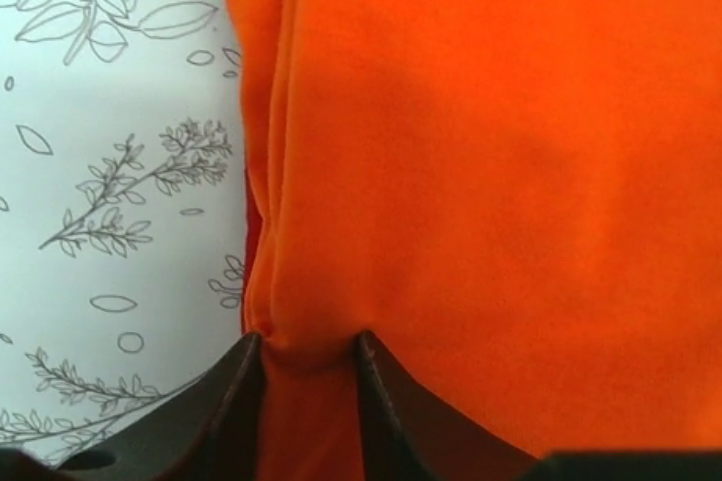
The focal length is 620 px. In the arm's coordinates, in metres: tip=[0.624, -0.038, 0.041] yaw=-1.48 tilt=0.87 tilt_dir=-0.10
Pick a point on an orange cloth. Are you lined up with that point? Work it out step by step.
Orange cloth: pixel (310, 343)
Spot straight below the gripper: (308, 344)
Error right in the picture ≈ -0.002 m
Error up in the picture ≈ 0.002 m
Picture right, in the arm's axes = (cos(yaw), sin(yaw)) = (cos(-1.48), sin(-1.48)) = (0.091, -0.996)
Picture up, in the arm's axes = (-sin(yaw), cos(yaw)) = (0.996, 0.091)
Move = error right × picture right + error up × picture up = -0.002 × (0.091, -0.996) + 0.002 × (0.996, 0.091) = (0.002, 0.002) m
Goal = tip + move = (0.624, -0.038) + (0.002, 0.002) = (0.626, -0.036) m
Length of the move = √(0.002² + 0.002²) = 0.003 m
Lined up (within 0.02 m)? 0.003 < 0.02, so yes
